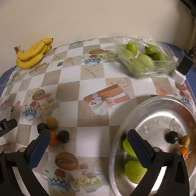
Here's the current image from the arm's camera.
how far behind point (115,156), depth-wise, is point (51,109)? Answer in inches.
About 3.4 inches
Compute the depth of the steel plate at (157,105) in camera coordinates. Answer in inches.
About 6.4 inches
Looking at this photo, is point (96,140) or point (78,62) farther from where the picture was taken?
Point (78,62)
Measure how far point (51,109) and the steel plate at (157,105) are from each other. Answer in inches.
About 9.6 inches
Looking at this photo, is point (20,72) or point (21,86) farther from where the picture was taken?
Point (20,72)
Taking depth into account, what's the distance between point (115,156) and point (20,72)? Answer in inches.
About 20.4 inches
